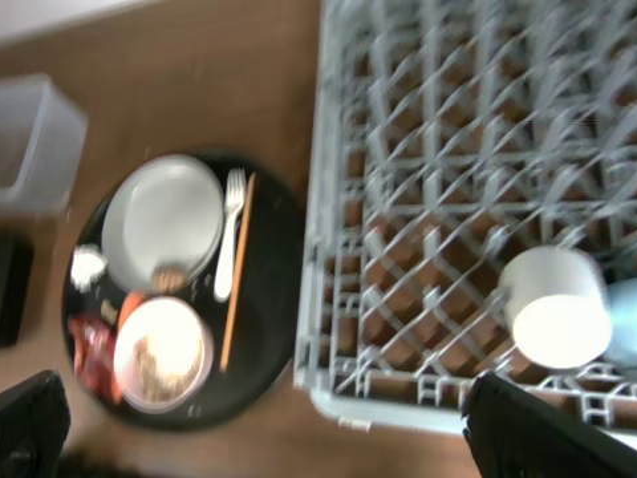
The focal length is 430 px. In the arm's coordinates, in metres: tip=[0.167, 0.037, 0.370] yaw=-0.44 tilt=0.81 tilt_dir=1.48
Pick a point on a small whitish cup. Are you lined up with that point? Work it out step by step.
Small whitish cup: pixel (552, 280)
Going straight down, the gripper lands at: (394, 383)
Error right in the image ≈ 0.127 m
Error up in the image ≈ 0.074 m
Image right, in the arm's axes = (cos(yaw), sin(yaw)) = (cos(-0.44), sin(-0.44)) = (0.905, -0.426)
Image up, in the arm's axes = (-sin(yaw), cos(yaw)) = (0.426, 0.905)
Move = error right × image right + error up × image up = 0.127 × (0.905, -0.426) + 0.074 × (0.426, 0.905) = (0.146, 0.013) m
Target = tip + move = (0.167, 0.037) + (0.146, 0.013) = (0.313, 0.050) m
Length of the move = √(0.146² + 0.013²) = 0.147 m
Lined up (within 0.02 m)? 0.147 ≥ 0.02, so no
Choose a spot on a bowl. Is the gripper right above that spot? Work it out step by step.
Bowl: pixel (162, 319)
Going straight down, the gripper lands at: (394, 383)
Error right in the image ≈ -0.264 m
Error up in the image ≈ 0.072 m
Image right, in the arm's axes = (cos(yaw), sin(yaw)) = (cos(-0.44), sin(-0.44)) = (0.905, -0.426)
Image up, in the arm's axes = (-sin(yaw), cos(yaw)) = (0.426, 0.905)
Move = error right × image right + error up × image up = -0.264 × (0.905, -0.426) + 0.072 × (0.426, 0.905) = (-0.208, 0.178) m
Target = tip + move = (0.167, 0.037) + (-0.208, 0.178) = (-0.041, 0.215) m
Length of the move = √((-0.208)² + 0.178²) = 0.274 m
Lined up (within 0.02 m)? 0.274 ≥ 0.02, so no
